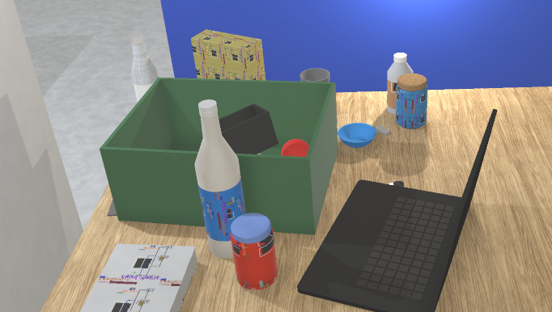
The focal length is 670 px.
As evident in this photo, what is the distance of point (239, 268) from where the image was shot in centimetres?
114.3

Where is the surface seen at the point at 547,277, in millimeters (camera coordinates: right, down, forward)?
(458, 206, 1125)

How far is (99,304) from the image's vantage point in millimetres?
1120

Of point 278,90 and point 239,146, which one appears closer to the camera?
point 239,146

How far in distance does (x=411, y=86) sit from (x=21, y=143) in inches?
39.09

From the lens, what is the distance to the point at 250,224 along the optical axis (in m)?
1.126

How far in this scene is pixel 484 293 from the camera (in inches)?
43.67

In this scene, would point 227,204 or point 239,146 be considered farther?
point 239,146

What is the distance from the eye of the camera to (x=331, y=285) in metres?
1.139

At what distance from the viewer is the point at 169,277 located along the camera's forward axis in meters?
1.159

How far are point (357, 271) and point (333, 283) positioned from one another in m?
0.050

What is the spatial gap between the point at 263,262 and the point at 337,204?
27.6 cm

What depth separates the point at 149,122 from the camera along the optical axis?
1462 millimetres

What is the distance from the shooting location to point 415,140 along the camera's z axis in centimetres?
152.5

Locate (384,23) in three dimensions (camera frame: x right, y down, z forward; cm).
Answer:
(30.5, -37.4, 189.3)

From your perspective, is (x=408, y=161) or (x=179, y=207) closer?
(x=179, y=207)

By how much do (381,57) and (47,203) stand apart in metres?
1.028
